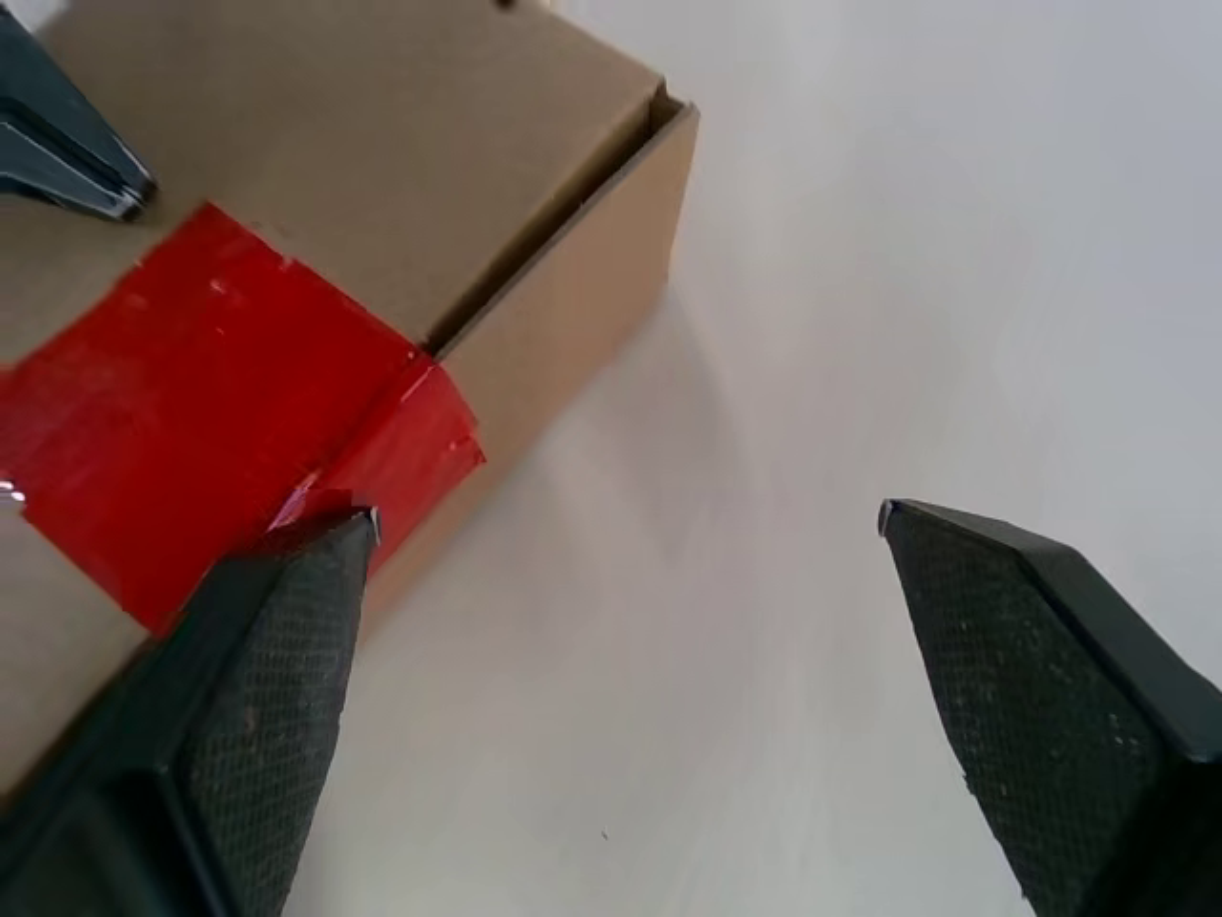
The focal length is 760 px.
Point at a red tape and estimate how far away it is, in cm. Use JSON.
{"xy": [226, 400], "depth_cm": 10.1}
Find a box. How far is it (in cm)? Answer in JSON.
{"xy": [472, 167], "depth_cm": 11.1}
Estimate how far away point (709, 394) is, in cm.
15.9
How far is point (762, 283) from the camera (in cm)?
16.5
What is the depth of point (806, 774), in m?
0.134
